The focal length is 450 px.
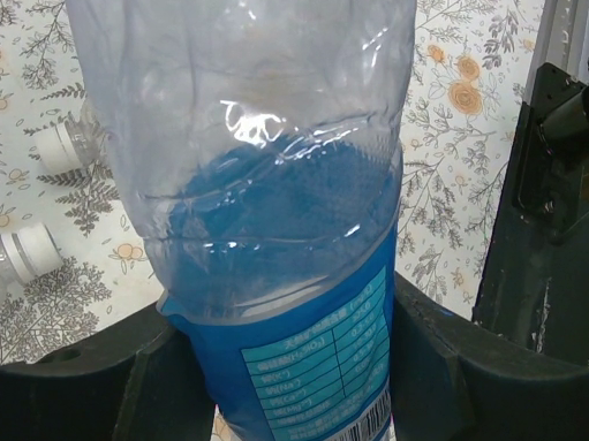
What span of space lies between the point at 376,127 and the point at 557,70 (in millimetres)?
524

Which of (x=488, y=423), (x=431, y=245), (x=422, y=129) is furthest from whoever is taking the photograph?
(x=422, y=129)

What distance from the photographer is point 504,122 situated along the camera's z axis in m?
0.459

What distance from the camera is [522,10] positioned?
0.529 meters

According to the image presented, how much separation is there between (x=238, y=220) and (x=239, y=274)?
10 mm

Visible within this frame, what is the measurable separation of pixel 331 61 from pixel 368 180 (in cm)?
2.3

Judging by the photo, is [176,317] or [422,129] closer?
[176,317]

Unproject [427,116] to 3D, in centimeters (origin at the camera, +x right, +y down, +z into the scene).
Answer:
(12.8, -10.0, 43.2)

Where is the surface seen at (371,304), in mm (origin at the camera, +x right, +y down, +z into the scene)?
(16, 18, 95)

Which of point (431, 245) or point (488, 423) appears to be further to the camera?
point (431, 245)

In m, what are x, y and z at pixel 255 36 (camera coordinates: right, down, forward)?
(-0.007, -0.033, 0.080)

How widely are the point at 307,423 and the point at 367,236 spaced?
0.045m

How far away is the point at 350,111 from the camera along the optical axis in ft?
0.278

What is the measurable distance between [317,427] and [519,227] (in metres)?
0.380

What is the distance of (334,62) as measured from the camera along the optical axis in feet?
0.274

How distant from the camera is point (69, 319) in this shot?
0.959ft

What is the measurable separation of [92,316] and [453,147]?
33.9cm

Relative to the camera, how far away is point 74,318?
0.962ft

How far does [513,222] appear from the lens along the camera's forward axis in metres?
0.419

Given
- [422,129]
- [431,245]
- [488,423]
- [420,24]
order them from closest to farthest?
[488,423] < [431,245] < [422,129] < [420,24]

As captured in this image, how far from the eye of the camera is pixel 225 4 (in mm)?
79

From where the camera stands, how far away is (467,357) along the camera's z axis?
0.240ft
